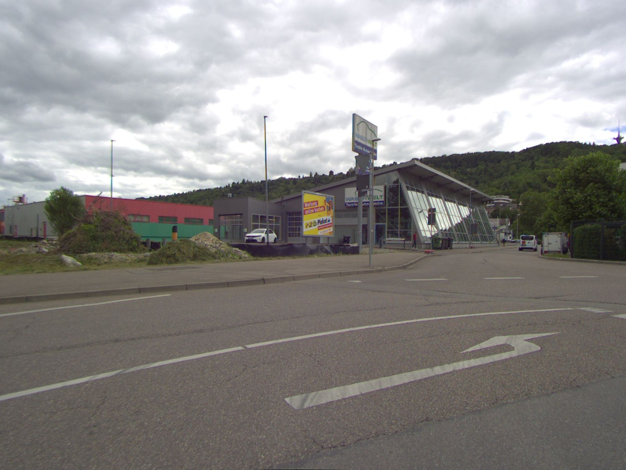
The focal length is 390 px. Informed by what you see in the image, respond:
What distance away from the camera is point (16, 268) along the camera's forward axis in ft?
37.0

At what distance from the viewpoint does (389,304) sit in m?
7.80

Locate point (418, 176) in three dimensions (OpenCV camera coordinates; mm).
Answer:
(13822, -7411, 50928)

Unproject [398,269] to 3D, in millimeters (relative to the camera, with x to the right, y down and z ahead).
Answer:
(3131, 1218, 14324)

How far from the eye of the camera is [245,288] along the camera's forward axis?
920 cm

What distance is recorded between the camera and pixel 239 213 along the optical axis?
55244mm

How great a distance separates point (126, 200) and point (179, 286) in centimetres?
5085

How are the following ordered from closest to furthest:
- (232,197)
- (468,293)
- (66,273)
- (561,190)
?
(468,293)
(66,273)
(561,190)
(232,197)

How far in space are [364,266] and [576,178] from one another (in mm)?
31800

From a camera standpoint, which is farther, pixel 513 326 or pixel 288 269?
pixel 288 269

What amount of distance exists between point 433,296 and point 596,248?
16497 mm

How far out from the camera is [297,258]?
57.2 ft

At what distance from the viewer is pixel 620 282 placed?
11.5 metres

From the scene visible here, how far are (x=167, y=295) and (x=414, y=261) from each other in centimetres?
1403

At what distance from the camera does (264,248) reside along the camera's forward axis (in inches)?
869

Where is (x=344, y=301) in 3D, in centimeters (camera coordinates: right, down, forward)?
(65, 132, 795)

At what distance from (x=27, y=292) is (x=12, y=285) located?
1.33 meters

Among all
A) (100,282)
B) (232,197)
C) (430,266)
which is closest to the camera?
(100,282)

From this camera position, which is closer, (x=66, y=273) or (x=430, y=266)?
(x=66, y=273)

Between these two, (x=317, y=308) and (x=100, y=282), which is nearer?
(x=317, y=308)

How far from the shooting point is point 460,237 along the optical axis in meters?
57.5

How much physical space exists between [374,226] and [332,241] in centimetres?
560

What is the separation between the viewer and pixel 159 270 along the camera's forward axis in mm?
11262
